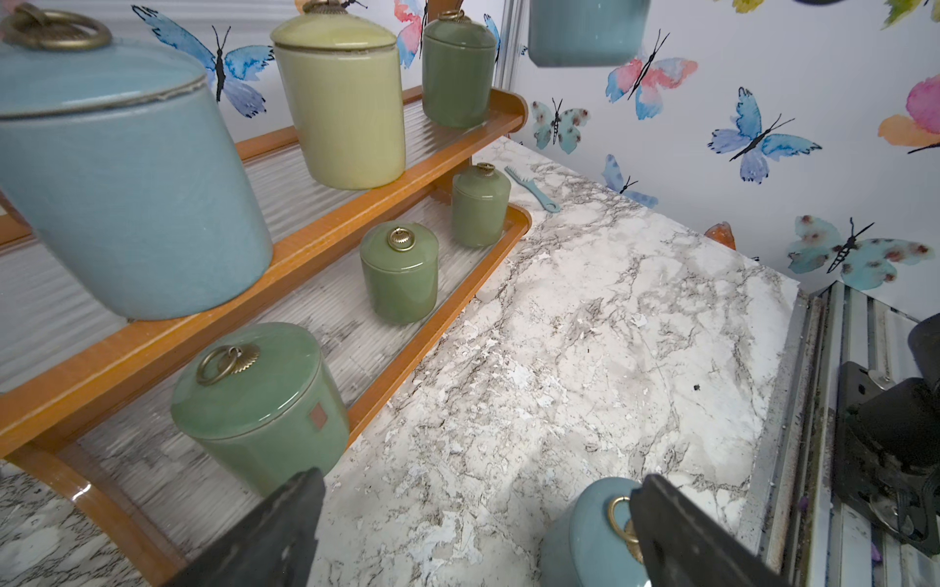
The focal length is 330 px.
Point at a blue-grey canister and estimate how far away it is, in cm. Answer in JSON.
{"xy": [125, 184], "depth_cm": 11.6}
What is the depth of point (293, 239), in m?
0.20
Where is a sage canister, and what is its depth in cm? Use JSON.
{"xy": [399, 245], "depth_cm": 29.9}
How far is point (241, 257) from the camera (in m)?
0.16
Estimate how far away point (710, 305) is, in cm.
46.4
